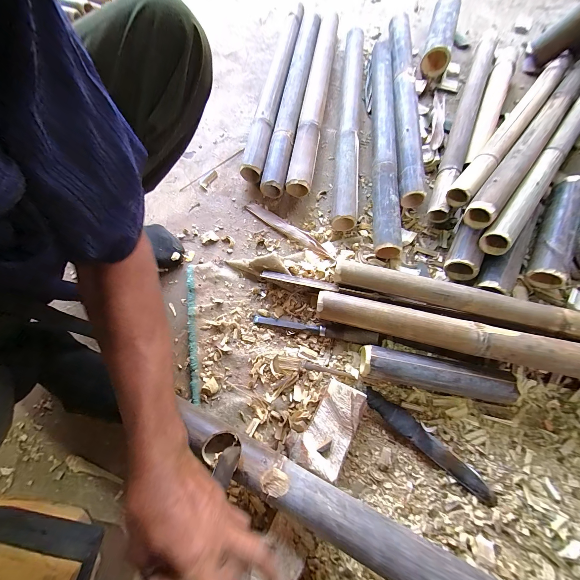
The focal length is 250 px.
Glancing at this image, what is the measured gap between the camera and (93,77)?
18.8 cm

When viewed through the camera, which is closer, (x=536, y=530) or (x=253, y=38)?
(x=536, y=530)

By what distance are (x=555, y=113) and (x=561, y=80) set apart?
179 millimetres

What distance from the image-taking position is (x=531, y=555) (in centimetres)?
38.6

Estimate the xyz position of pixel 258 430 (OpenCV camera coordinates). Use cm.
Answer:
(-5.6, 25.3, 45.6)

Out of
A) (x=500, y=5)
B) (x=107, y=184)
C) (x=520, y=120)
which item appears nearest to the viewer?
(x=107, y=184)

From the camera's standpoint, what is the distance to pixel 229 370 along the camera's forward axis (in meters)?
0.488

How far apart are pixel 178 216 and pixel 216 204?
3.64 inches

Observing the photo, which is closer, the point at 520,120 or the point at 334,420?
the point at 334,420

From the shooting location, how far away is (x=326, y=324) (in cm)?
50.1

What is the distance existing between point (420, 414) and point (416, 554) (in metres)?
0.193

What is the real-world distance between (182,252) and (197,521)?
18.29 inches

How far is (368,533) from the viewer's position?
323mm

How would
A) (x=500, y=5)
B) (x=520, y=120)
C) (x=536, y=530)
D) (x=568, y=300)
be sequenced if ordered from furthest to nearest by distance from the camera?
(x=500, y=5)
(x=520, y=120)
(x=568, y=300)
(x=536, y=530)

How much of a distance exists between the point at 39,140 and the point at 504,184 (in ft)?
2.070

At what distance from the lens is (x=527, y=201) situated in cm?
45.6

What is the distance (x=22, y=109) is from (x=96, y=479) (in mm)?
549

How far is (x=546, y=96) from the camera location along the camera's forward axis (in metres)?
0.595

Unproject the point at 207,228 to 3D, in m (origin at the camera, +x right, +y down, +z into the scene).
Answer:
(-0.191, -0.143, 0.588)

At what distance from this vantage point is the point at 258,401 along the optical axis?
46.7 cm

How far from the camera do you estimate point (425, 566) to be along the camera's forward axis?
30.7cm

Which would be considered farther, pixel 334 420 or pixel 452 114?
pixel 452 114

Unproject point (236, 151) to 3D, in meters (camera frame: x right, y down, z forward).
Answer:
(-0.139, -0.359, 0.657)
